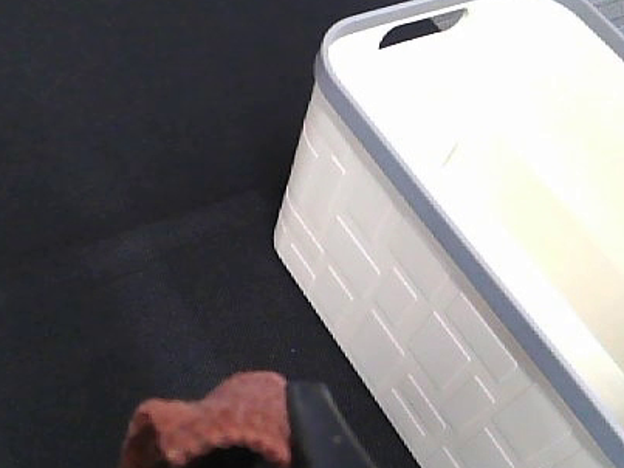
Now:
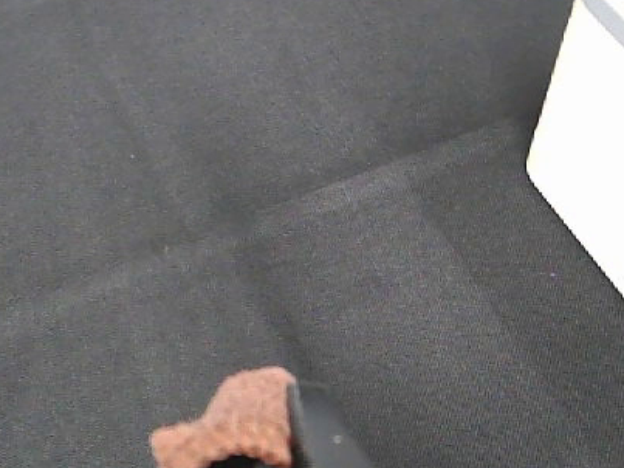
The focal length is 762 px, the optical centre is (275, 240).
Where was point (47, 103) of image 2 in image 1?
out of view
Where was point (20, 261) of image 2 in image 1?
out of view
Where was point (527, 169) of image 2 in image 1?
[273, 242]
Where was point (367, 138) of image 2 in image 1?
[114, 201]
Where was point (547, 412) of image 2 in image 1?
out of view
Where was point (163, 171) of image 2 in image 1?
out of view
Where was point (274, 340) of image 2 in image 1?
out of view
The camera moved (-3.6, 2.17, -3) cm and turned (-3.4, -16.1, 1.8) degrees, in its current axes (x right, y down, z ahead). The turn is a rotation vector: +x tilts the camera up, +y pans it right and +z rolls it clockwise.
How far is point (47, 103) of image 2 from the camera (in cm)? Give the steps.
In image 1: out of view, so can't triangulate
Depth ≈ 71.5 cm
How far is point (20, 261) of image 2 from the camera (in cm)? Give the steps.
In image 1: out of view, so can't triangulate
Depth ≈ 63.0 cm
